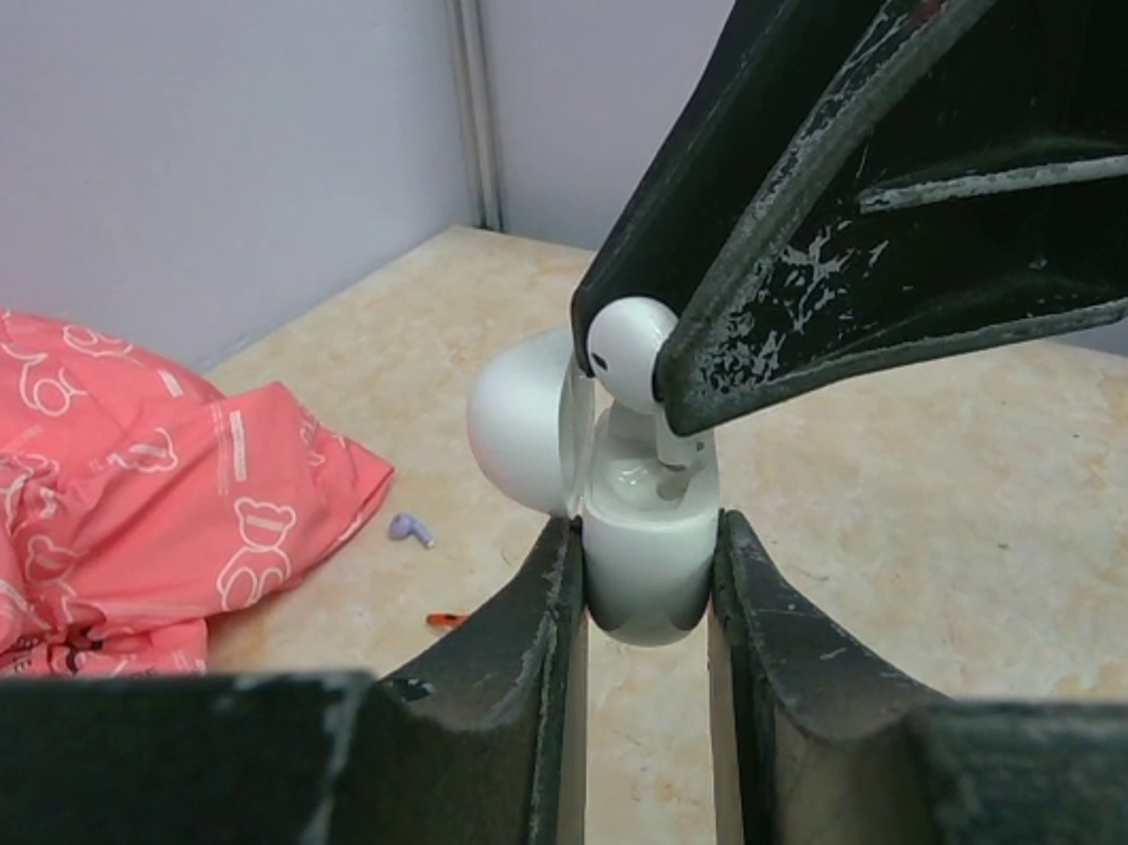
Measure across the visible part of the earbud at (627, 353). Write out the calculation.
Physical span ≈ 1.4 cm
Edges: (618, 402), (638, 297)
Span in pixels = sqrt((638 - 618)^2 + (402 - 297)^2) = 107 px
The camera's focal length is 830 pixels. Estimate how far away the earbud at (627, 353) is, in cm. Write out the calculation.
Distance from the camera = focal length * physical span / span in pixels = 830 * 1.4 / 107 = 10.9 cm
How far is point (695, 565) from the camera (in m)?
0.119
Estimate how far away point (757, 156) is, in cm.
11.4
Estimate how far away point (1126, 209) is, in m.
0.119
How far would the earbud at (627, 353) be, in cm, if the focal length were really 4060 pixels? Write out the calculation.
Distance from the camera = focal length * physical span / span in pixels = 4060 * 1.4 / 107 = 53.1 cm
